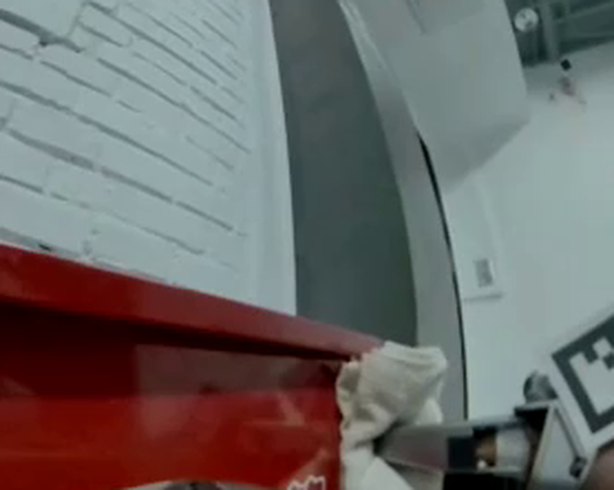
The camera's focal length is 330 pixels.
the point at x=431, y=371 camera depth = 23.8 centimeters.
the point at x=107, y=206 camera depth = 38.9 centimeters.
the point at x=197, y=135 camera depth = 60.5 centimeters.
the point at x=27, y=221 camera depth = 28.8 centimeters.
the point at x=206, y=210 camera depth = 55.7 centimeters.
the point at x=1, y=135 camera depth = 28.8 centimeters.
